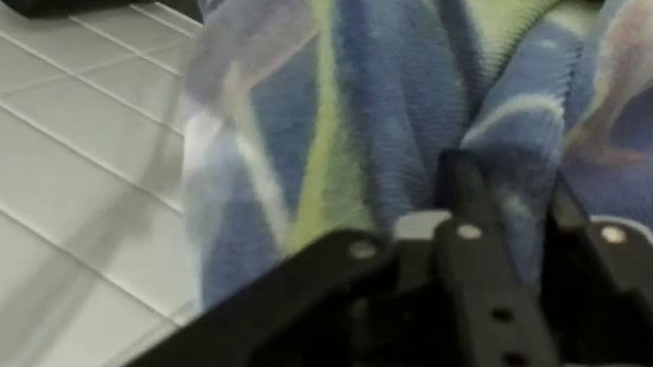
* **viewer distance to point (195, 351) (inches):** 3.9
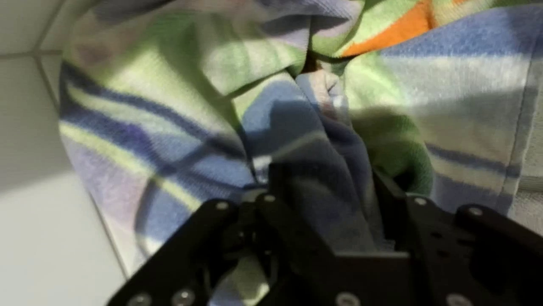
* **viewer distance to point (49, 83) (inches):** 7.8
